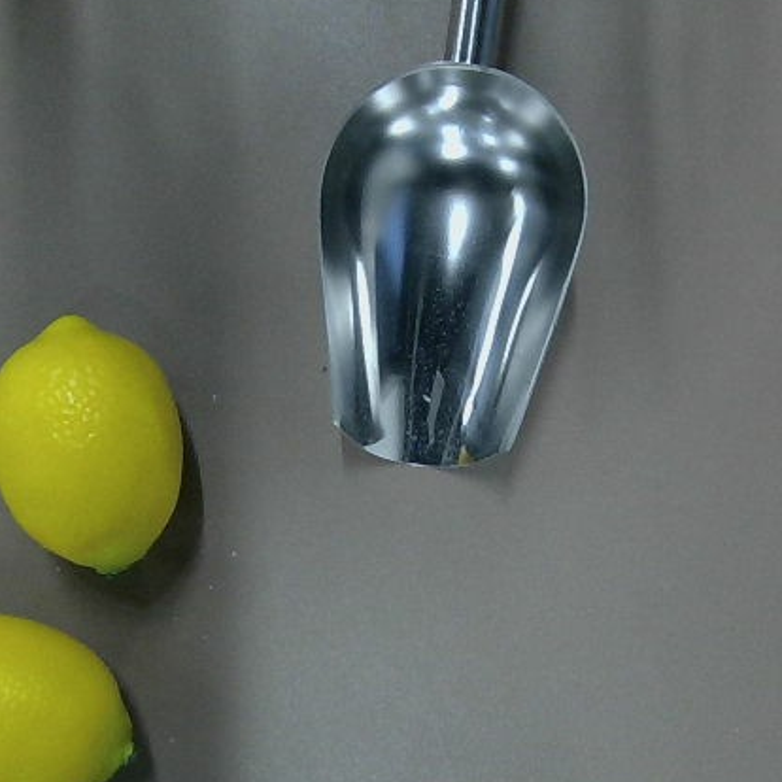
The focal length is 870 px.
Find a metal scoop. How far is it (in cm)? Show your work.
Location: (448, 269)
Edge pixels: (322, 227), (582, 227)
Size in the image = 582 - 322 = 260 px
Real size: about 9.6 cm
Depth = focal length * real size / size in the image = 870 * 9.6 / 260 = 32.1 cm
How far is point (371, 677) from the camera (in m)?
0.36
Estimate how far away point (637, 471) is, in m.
0.36
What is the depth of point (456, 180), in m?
0.32
